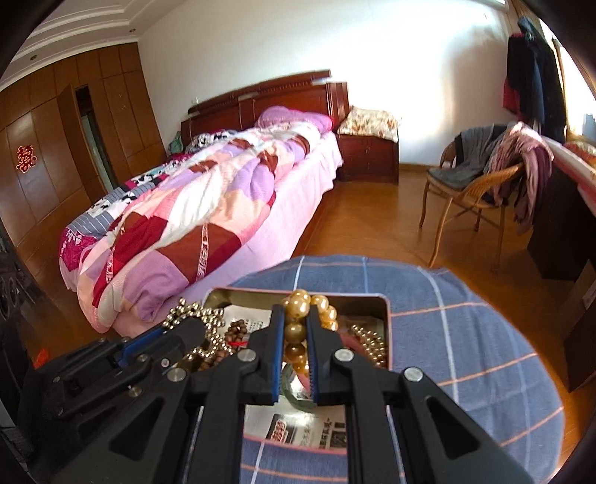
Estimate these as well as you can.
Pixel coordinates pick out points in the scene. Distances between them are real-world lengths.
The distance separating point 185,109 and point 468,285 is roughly 3409 mm.
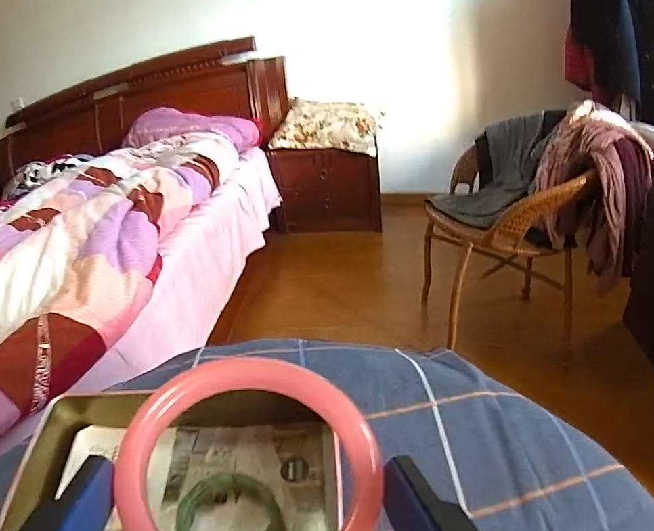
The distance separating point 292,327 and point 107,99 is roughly 1761 mm.
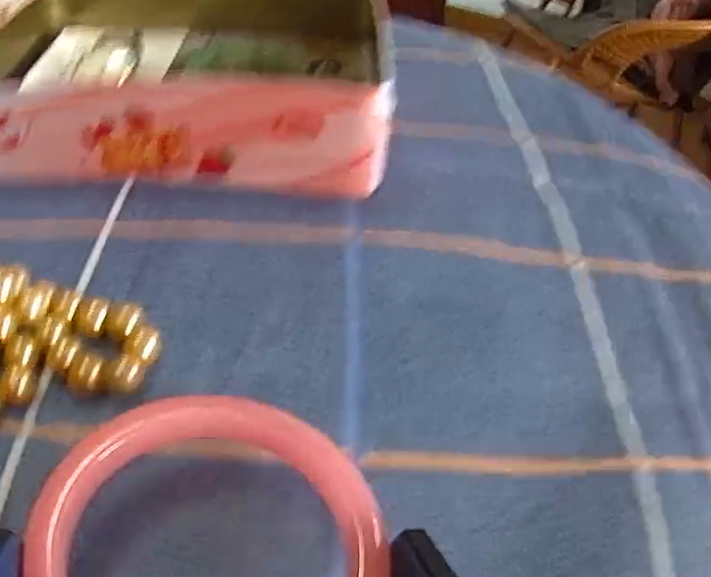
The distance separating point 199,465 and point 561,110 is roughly 280 mm.
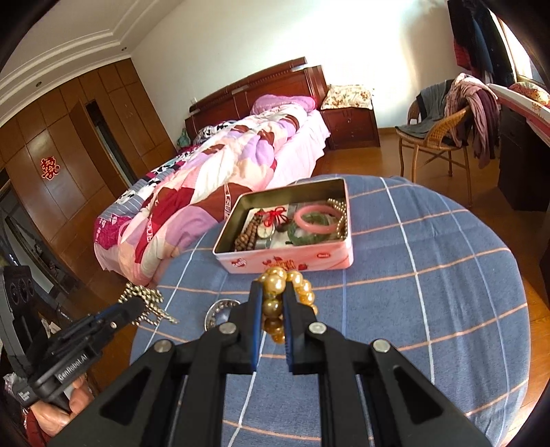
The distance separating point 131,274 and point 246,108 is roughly 2166 mm.
